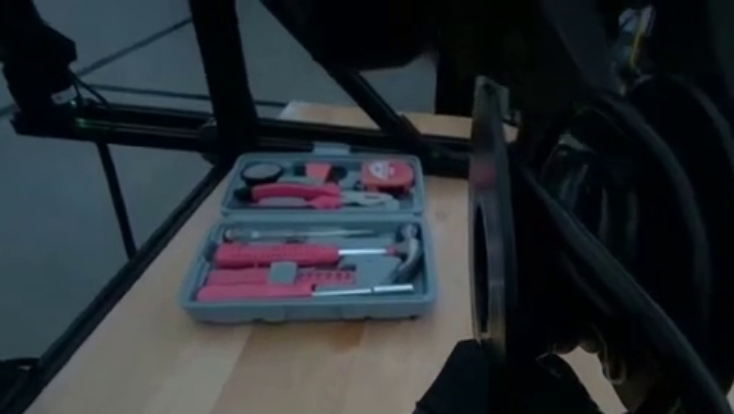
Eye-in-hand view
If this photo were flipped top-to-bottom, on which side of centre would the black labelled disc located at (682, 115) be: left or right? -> Right.
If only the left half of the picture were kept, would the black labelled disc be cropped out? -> Yes.
